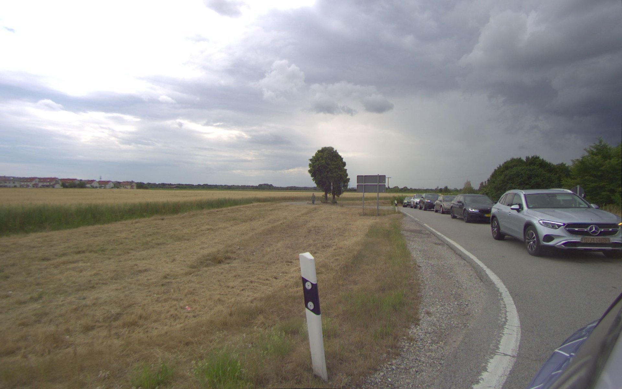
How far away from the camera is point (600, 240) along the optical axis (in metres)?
7.03

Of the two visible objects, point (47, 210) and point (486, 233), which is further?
point (47, 210)

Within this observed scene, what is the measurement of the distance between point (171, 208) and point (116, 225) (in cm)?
810

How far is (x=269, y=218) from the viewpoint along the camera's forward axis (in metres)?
19.0

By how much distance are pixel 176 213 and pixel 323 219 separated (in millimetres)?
9859

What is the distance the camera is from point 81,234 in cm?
1097

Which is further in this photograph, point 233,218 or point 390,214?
point 390,214

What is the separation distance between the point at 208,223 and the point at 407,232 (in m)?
9.08

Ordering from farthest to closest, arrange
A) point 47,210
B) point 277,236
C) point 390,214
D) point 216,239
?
point 390,214, point 47,210, point 277,236, point 216,239

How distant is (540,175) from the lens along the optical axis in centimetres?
4384

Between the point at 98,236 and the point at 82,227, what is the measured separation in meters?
2.98

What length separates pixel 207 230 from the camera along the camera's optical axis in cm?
1352

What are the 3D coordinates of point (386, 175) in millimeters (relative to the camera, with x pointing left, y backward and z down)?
(-5828, -23368, -1065)

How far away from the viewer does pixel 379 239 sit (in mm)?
10742

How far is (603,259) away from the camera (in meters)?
7.13

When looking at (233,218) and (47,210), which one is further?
(233,218)

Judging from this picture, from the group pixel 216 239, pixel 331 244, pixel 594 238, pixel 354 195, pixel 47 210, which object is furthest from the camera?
pixel 354 195

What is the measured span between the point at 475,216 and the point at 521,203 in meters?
7.88

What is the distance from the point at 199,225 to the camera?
1453 centimetres

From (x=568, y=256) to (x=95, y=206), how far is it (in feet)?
62.1

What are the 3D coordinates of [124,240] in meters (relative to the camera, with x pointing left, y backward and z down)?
(5.83, -10.27, 1.53)

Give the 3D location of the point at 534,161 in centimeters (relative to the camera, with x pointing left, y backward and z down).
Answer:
(-3676, -5204, -460)

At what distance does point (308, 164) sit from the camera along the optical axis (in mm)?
48313
